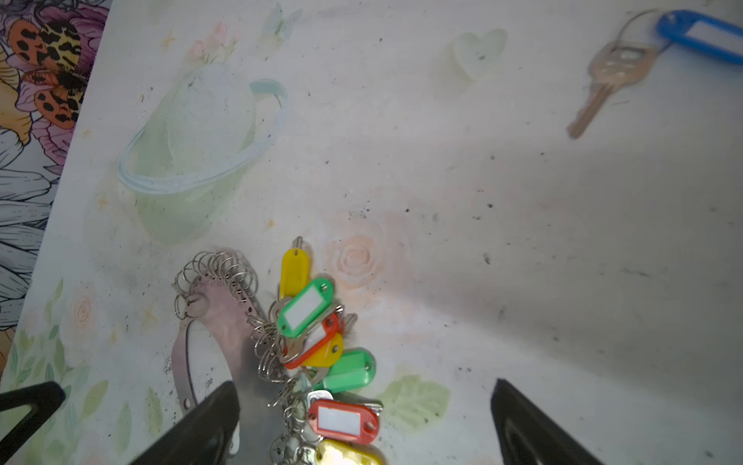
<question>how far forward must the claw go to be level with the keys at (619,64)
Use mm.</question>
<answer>I'd say 108 mm.</answer>
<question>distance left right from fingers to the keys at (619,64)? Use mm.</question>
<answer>For the keys at (619,64): 143 mm right.</answer>
